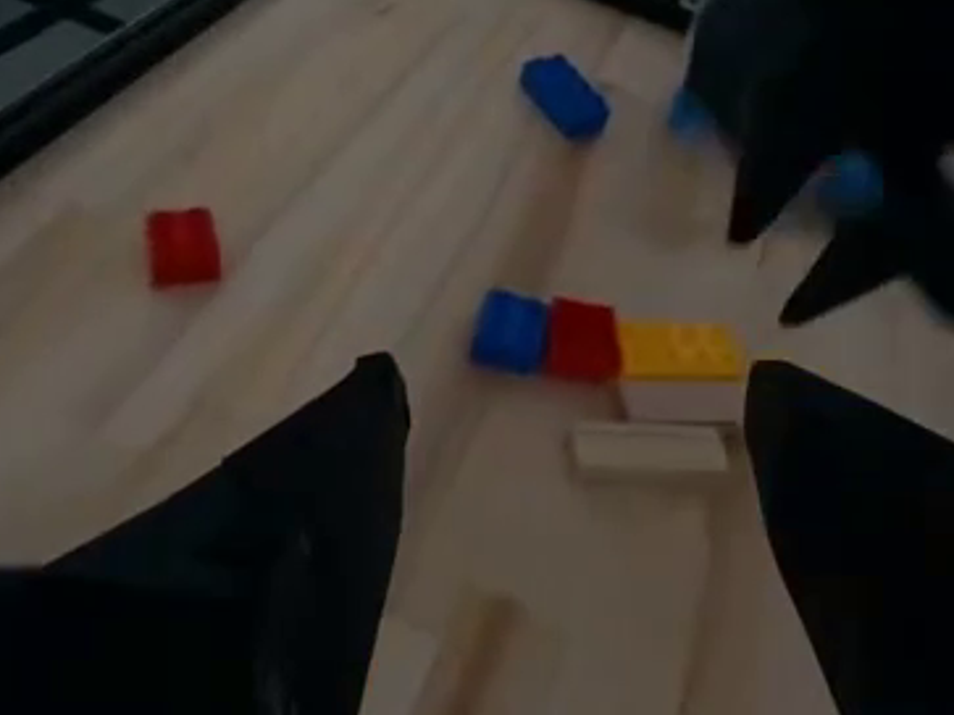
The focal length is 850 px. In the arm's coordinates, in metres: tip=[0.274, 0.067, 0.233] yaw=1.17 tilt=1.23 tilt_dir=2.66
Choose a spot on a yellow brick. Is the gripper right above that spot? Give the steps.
Yellow brick: pixel (671, 350)
Going straight down, the gripper lands: below the image
Gap right in the image ≈ 0.118 m
Gap up in the image ≈ 0.222 m
Image right, in the arm's axes = (cos(yaw), sin(yaw)) = (cos(1.17), sin(1.17)) = (0.390, 0.921)
Image up, in the arm's axes = (-sin(yaw), cos(yaw)) = (-0.921, 0.390)
Move = gap right × image right + gap up × image up = 0.118 × (0.390, 0.921) + 0.222 × (-0.921, 0.390) = (-0.158, 0.195) m
Goal = tip + move = (0.274, 0.067) + (-0.158, 0.195) = (0.116, 0.262) m
Distance to move = √((-0.158)² + 0.195²) = 0.251 m
Lined up (within 0.02 m)? 0.251 ≥ 0.02, so no
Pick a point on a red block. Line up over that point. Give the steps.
Red block: pixel (584, 350)
Going straight down, the gripper lands: below the image
Gap right in the image ≈ 0.071 m
Gap up in the image ≈ 0.212 m
Image right, in the arm's axes = (cos(yaw), sin(yaw)) = (cos(1.17), sin(1.17)) = (0.390, 0.921)
Image up, in the arm's axes = (-sin(yaw), cos(yaw)) = (-0.921, 0.390)
Move = gap right × image right + gap up × image up = 0.071 × (0.390, 0.921) + 0.212 × (-0.921, 0.390) = (-0.168, 0.148) m
Goal = tip + move = (0.274, 0.067) + (-0.168, 0.148) = (0.106, 0.215) m
Distance to move = √((-0.168)² + 0.148²) = 0.224 m
Already lined up (within 0.02 m)? 0.224 ≥ 0.02, so no
